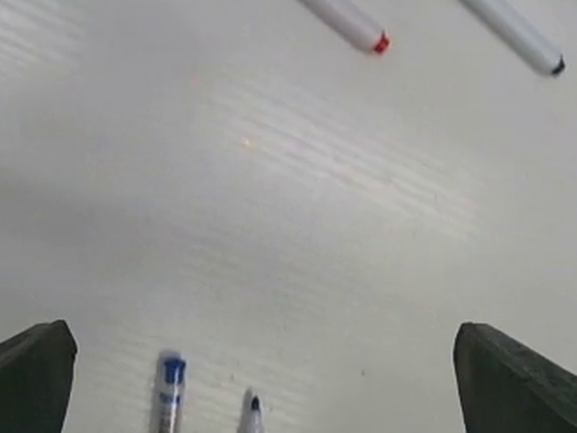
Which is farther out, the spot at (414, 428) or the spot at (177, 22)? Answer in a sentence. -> Of the spot at (414, 428) and the spot at (177, 22), the one with the larger depth is the spot at (414, 428).
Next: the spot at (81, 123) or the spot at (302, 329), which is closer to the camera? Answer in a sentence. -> Out of the spot at (81, 123) and the spot at (302, 329), closest to the camera is the spot at (81, 123).
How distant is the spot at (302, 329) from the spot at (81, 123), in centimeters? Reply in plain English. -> Straight-line distance, the spot at (81, 123) to the spot at (302, 329): 11.5 centimetres.
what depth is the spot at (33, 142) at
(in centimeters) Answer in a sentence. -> In camera coordinates, the spot at (33, 142) has a depth of 23.4 centimetres.
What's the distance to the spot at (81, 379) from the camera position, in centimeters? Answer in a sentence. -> In camera coordinates, the spot at (81, 379) has a depth of 25.2 centimetres.
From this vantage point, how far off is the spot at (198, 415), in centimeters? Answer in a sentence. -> Along the camera's viewing axis, the spot at (198, 415) is 27.0 centimetres out.
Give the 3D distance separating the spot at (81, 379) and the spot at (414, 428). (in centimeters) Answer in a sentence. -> In the real scene, the spot at (81, 379) and the spot at (414, 428) are separated by 14.7 centimetres, point to point.
